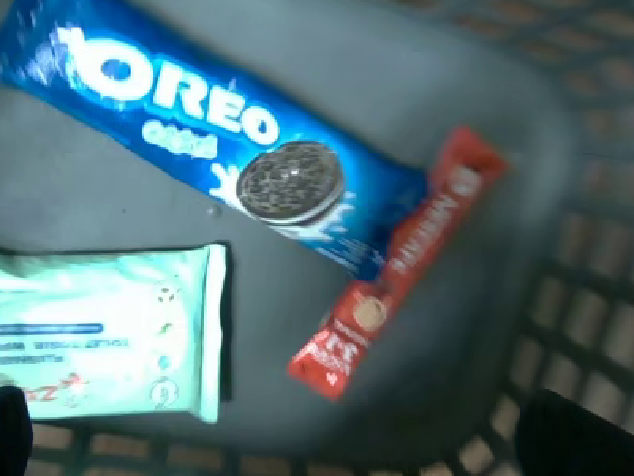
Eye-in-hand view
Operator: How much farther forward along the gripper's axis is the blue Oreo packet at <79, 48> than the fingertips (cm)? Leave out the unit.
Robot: 14.3
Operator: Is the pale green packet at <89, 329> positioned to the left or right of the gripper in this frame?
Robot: left
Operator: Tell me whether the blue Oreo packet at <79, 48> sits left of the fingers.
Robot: Yep.
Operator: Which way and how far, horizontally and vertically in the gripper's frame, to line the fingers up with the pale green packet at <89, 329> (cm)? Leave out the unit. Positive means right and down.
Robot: [-7.9, 6.4]
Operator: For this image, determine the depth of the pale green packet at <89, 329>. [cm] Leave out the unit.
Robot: 22.6
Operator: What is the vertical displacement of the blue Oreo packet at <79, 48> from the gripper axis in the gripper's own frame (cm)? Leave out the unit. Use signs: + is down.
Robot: -5.0
